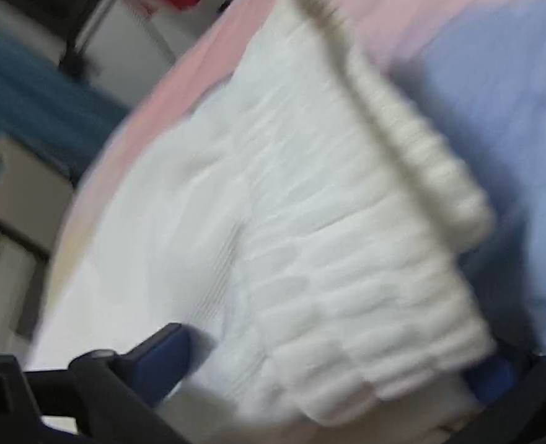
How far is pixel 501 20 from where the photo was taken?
171 millimetres

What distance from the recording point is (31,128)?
1.876 meters

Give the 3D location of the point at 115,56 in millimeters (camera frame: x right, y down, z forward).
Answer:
(-661, -678, 1751)

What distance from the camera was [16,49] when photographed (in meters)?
1.587

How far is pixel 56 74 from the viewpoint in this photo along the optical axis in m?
1.696

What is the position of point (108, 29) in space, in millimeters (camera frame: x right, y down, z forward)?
(-674, -768, 1663)

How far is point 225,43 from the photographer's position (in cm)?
50.6

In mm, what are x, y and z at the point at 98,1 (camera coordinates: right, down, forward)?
(-716, -877, 1612)

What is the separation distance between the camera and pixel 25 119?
184.2 cm

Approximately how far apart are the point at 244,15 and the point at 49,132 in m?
1.715

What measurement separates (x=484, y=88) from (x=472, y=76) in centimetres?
1.2

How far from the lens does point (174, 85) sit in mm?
590

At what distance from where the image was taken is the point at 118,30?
1665 mm

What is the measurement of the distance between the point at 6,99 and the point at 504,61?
82.84 inches

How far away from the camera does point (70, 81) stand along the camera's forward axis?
173.1 centimetres
